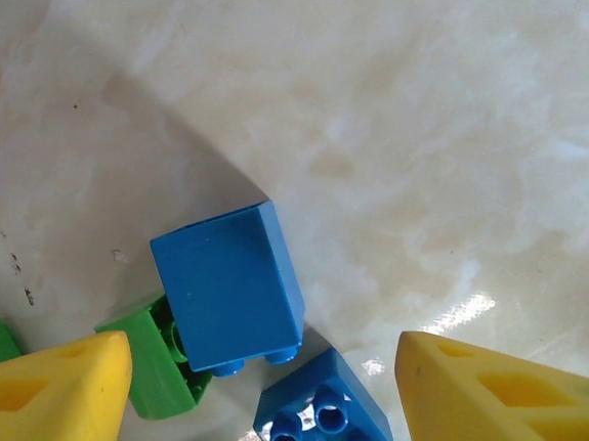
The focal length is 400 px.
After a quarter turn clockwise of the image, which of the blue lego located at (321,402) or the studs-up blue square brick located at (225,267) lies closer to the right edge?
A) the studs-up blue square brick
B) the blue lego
A)
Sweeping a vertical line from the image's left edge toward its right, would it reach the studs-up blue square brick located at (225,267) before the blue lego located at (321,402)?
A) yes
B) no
A)
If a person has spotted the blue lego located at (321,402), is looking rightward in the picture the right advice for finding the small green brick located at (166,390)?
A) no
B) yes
A)
